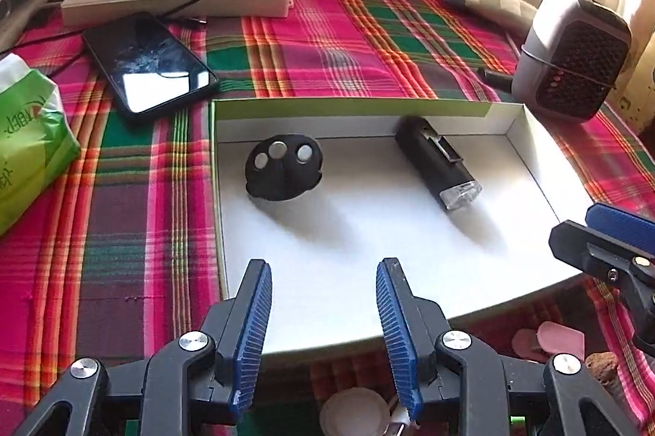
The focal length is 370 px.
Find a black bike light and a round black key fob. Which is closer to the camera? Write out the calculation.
Black bike light: at (437, 170), depth ≈ 23.0 cm
Round black key fob: at (285, 162), depth ≈ 20.3 cm
Depths: 20.3 < 23.0
Closer: round black key fob
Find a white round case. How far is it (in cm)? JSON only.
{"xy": [353, 418], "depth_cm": 12.9}
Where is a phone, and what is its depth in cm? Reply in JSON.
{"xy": [150, 68], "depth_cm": 26.3}
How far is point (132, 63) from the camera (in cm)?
26.5
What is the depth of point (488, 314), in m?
0.17
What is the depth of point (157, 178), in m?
0.21
